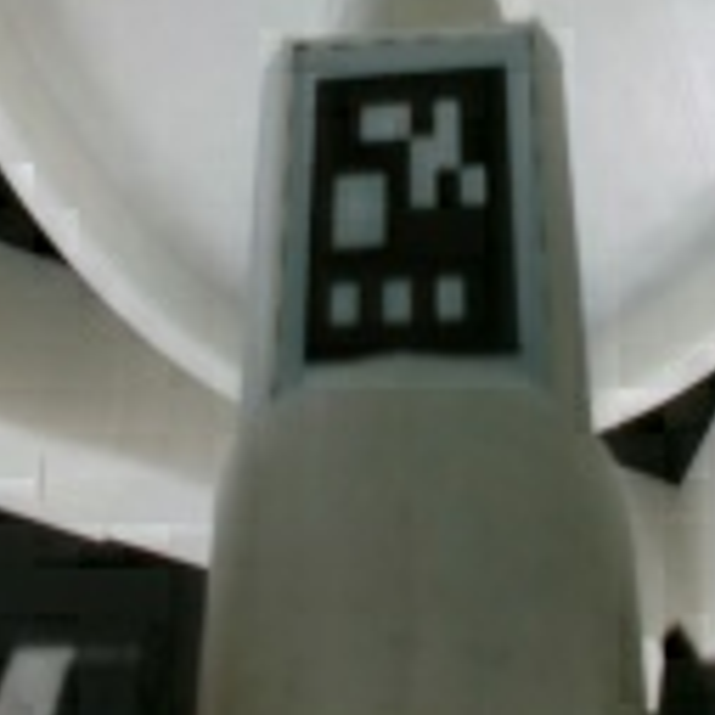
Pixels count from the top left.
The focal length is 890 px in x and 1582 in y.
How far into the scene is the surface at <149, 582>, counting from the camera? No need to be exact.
11 inches or so.
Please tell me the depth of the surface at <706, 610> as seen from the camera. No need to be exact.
Roughly 9 inches.
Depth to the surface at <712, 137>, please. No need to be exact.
Close to 7 inches.
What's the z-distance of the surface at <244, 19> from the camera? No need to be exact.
Somewhere near 7 inches.
